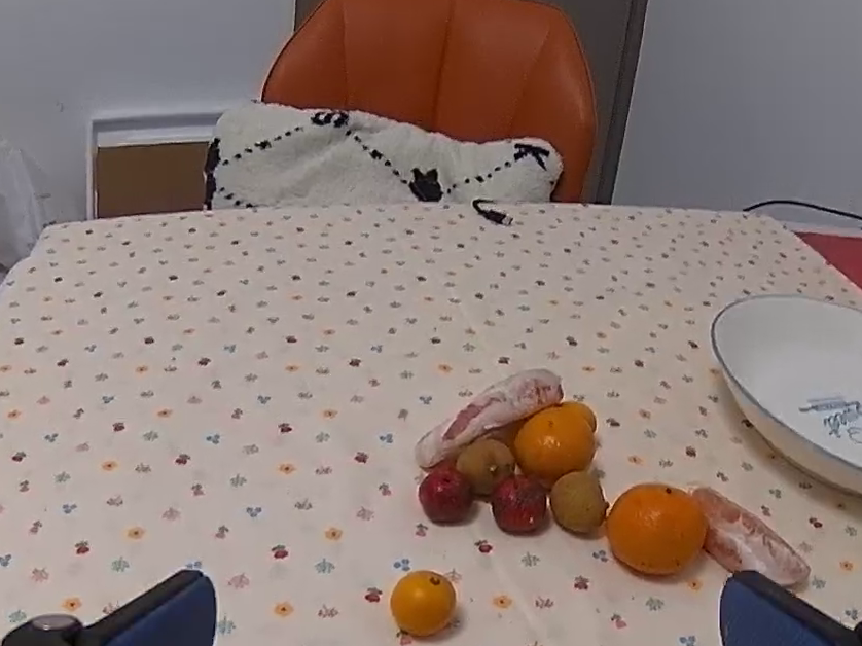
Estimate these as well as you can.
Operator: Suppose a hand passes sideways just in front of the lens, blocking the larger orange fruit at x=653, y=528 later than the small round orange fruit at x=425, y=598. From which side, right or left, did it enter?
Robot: left
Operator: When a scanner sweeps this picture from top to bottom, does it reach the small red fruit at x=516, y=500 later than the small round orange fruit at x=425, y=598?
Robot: no
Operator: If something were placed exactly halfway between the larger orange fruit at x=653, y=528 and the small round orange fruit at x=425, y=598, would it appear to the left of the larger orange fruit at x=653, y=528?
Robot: yes
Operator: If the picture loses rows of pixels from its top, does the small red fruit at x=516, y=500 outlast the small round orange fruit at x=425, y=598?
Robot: no
